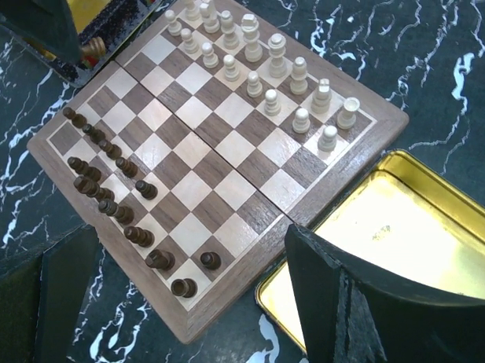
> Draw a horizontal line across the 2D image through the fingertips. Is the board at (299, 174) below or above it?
Above
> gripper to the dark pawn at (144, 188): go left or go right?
Left
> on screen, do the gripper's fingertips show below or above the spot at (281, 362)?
Above
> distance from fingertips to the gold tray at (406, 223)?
Around 236 mm
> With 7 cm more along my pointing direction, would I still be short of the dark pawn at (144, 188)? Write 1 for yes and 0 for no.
1
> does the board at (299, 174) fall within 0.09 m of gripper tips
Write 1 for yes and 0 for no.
0
